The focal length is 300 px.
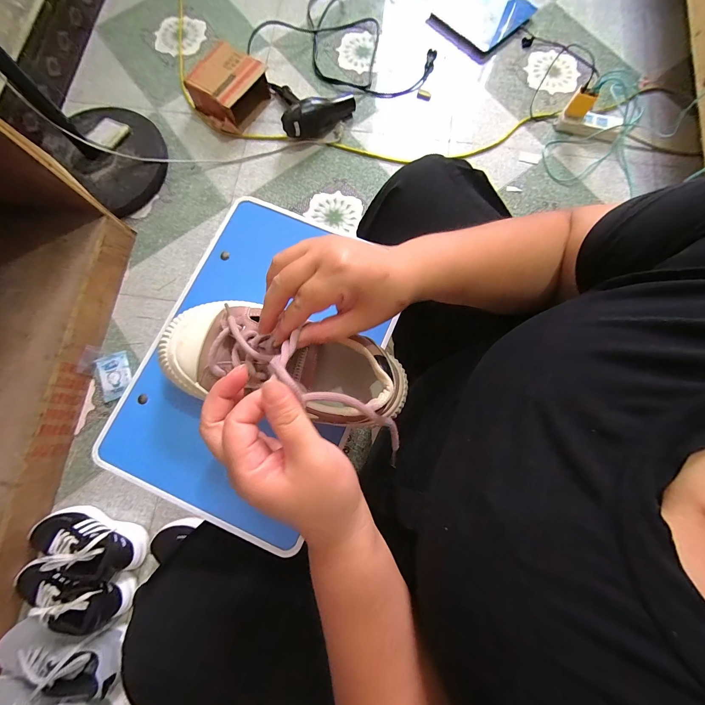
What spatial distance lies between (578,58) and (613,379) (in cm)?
136.7

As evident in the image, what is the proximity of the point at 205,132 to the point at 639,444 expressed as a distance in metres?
1.21

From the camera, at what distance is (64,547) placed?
62.8 cm

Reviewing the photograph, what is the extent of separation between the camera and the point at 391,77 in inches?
39.75

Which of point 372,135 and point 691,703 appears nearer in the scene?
point 691,703

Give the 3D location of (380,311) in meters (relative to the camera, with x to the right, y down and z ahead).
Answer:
(0.021, -0.031, 0.230)

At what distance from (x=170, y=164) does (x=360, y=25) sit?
30.67 inches

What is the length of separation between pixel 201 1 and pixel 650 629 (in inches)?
70.55

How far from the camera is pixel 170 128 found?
0.94m

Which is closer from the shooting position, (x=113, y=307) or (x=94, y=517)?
(x=94, y=517)

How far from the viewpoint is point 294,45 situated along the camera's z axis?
100.9 cm

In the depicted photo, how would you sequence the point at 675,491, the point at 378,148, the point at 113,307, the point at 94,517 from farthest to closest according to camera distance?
the point at 378,148
the point at 113,307
the point at 94,517
the point at 675,491

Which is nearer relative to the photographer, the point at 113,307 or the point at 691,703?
the point at 691,703

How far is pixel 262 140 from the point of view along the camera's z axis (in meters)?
0.92

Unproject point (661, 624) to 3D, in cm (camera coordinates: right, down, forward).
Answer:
(11.7, 10.3, 11.5)

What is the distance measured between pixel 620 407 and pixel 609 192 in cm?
105.0

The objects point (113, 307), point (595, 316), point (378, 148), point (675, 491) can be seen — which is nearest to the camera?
point (675, 491)

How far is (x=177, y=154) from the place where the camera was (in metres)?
0.91

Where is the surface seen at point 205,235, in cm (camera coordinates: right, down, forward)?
(-41.2, -33.0, 84.9)

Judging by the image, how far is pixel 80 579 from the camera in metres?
0.61

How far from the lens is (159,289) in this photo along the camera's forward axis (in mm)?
828

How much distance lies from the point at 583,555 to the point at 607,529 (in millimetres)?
16

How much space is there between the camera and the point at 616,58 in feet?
3.18
